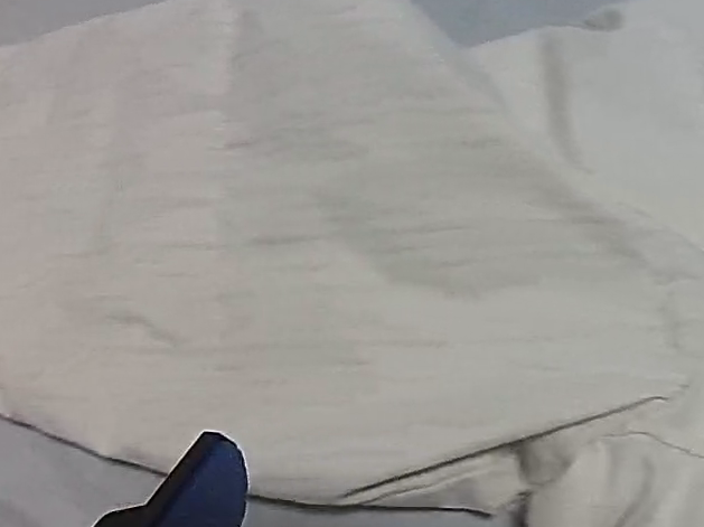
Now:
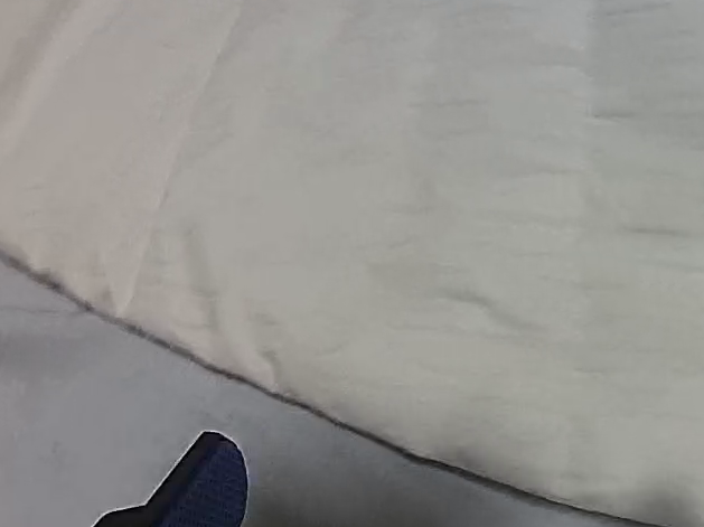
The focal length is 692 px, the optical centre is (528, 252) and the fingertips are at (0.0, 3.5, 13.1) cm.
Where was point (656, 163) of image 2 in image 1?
[274, 181]
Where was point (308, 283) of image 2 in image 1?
[20, 323]
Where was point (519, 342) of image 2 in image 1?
[171, 353]
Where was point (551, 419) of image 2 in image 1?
[199, 415]
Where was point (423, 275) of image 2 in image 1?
[99, 305]
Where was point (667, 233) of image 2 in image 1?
[287, 241]
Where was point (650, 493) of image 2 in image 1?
[289, 474]
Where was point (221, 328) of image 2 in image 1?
out of view
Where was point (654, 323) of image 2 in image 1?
[278, 322]
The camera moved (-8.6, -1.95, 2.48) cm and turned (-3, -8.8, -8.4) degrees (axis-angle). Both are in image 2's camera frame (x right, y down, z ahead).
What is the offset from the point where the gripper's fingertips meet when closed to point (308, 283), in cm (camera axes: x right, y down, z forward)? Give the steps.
In image 1: (20, 323)
Lens distortion: too large to triangulate
Estimated depth ≈ 20.6 cm
Right of the camera ≈ -6.8 cm
Down from the camera ≈ 1.0 cm
From the fingertips = (right, down, depth) - fingertips = (-6.8, 1.0, 20.6) - (0.0, 3.5, 13.1) = (-6.8, -2.5, 7.5) cm
Between the fingers? no
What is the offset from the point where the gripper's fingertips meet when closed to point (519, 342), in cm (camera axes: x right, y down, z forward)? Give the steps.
In image 1: (171, 353)
Lens distortion: too large to triangulate
Estimated depth ≈ 19.8 cm
Right of the camera = (x - centre x) × depth / focal length = (519 - 528) × 19.8 / 692 = -0.3 cm
Down from the camera = (y - centre y) × depth / focal length = (342 - 252) × 19.8 / 692 = 2.6 cm
From the fingertips = (right, down, depth) - fingertips = (-0.3, 2.6, 19.8) - (0.0, 3.5, 13.1) = (-0.3, -0.9, 6.7) cm
Between the fingers? no
